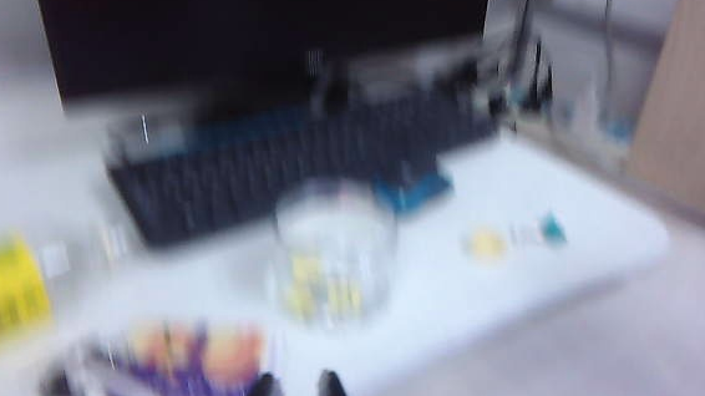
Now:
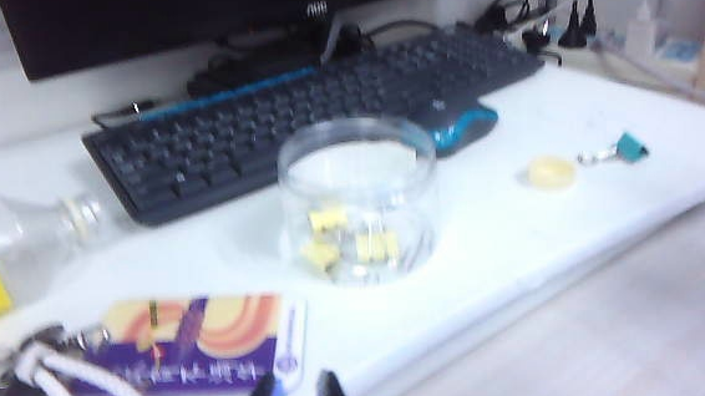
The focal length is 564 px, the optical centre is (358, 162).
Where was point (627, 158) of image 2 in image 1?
[547, 238]
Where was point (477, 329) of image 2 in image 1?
[413, 369]
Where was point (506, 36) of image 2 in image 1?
[473, 100]
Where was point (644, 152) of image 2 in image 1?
[562, 234]
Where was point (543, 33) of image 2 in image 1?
[505, 102]
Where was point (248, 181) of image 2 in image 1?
[244, 225]
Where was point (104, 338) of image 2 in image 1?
[130, 354]
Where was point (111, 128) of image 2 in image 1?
[132, 164]
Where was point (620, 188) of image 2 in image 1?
[538, 265]
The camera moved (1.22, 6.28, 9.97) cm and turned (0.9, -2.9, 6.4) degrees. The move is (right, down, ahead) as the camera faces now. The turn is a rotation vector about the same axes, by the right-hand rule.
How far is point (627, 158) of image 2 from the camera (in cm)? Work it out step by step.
Same point in image 1: (547, 238)
Lens distortion: small
Corrected for the turn = (547, 238) rotated by (-0.9, 2.9, -6.4) degrees = (588, 225)
Shift in y = 225 − 158 = 67 px
Pixels from centre = 225 − 162 = 63 px
Depth = (focal length × move down − pixels from centre × move ahead) / shift = (564 × 6.28 − 63 × 9.97) / 67 = (3541.92 − 628.11) / 67 = 2913.81 / 67 = 43.5 cm
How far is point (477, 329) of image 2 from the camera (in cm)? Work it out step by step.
Same point in image 1: (413, 369)
Lens distortion: small
Corrected for the turn = (413, 369) rotated by (-0.9, 2.9, -6.4) degrees = (466, 372)
Shift in y = 372 − 329 = 43 px
Pixels from centre = 372 − 162 = 210 px
Depth = (focal length × move down − pixels from centre × move ahead) / shift = (564 × 6.28 − 210 × 9.97) / 43 = (3541.92 − 2093.7) / 43 = 1448.22 / 43 = 33.7 cm
